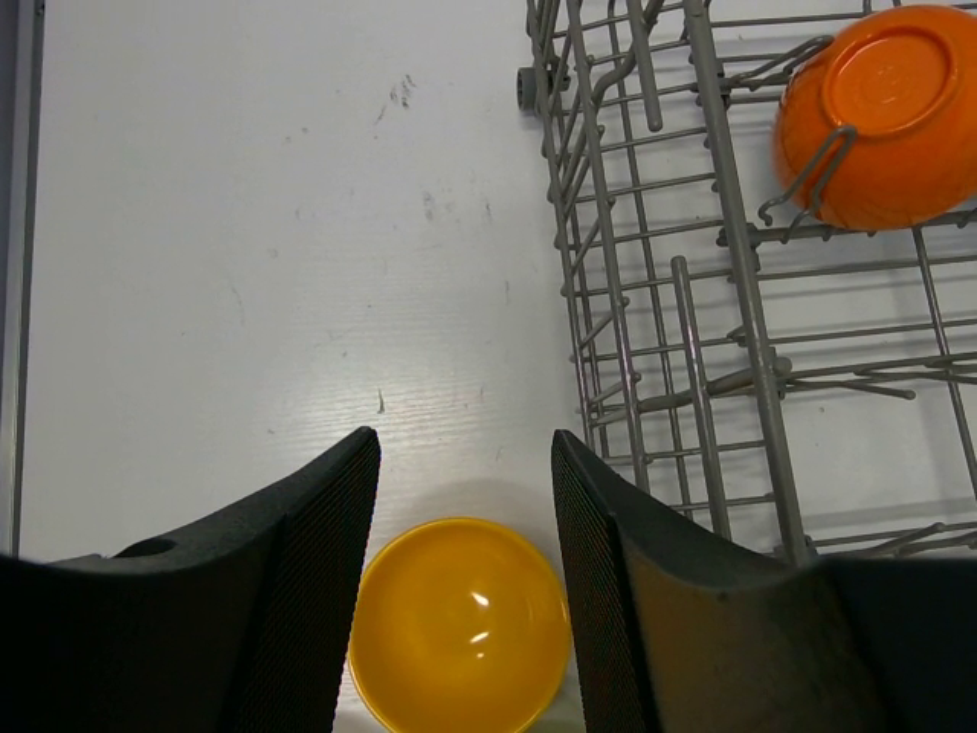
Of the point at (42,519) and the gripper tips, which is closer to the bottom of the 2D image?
the point at (42,519)
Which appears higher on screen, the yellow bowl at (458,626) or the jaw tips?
the jaw tips
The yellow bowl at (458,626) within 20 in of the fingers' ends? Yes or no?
yes
